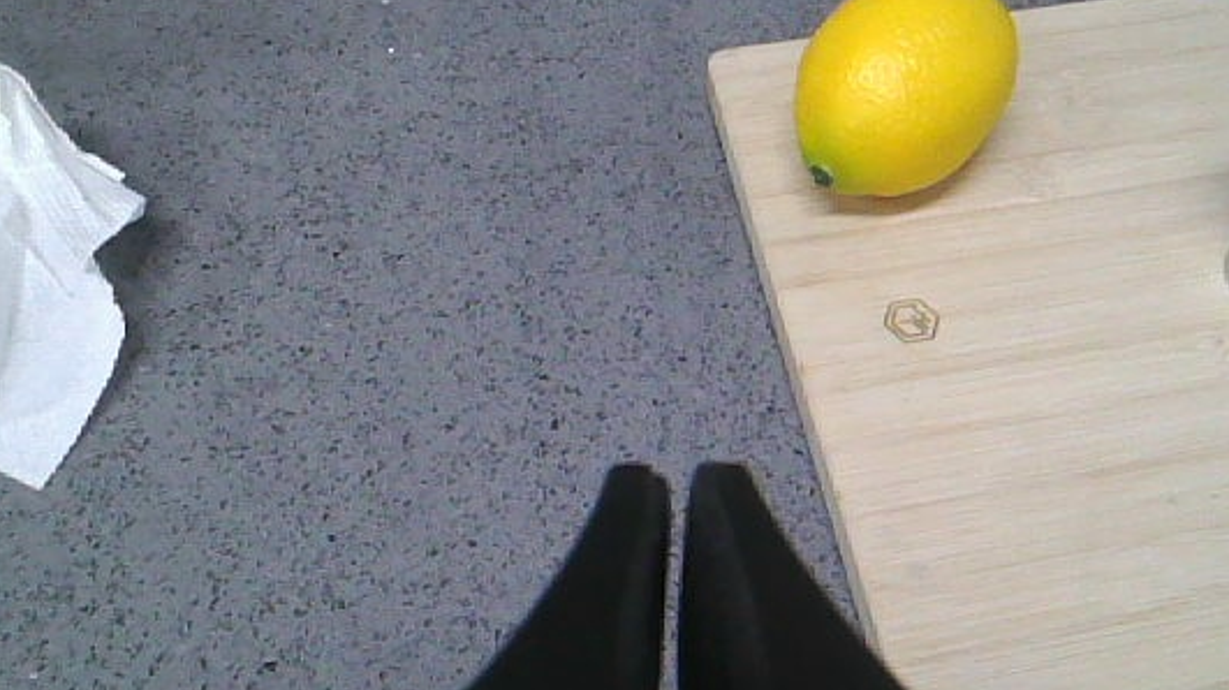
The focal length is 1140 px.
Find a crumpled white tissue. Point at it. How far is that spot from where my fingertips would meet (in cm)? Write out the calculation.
Where the fingertips would meet: pixel (675, 546), depth ≈ 11.6 cm
Crumpled white tissue: pixel (19, 269), depth ≈ 38.3 cm
Forward = object depth − fingertip depth = 38.3 − 11.6 = 26.7 cm
Right of the fingertips ≈ -21.9 cm
Down from the fingertips ≈ -1.7 cm
Straight-line distance = √(forward² + right² + down²) = √(26.7² + (-21.9)² + (-1.7)²) = 34.6 cm
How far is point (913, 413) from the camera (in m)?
0.343
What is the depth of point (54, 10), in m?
0.497
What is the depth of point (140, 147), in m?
0.445
